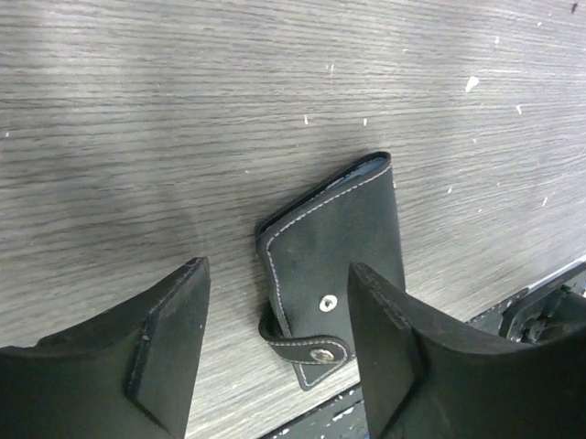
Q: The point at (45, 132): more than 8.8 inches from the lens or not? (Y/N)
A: N.
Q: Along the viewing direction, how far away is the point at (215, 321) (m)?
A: Maybe 0.171 metres.
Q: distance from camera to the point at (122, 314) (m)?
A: Maybe 0.091 metres.
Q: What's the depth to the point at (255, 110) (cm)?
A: 14.6 centimetres.
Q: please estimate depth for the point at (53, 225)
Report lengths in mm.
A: About 118 millimetres from the camera.
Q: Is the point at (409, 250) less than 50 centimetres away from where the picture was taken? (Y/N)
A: Y.
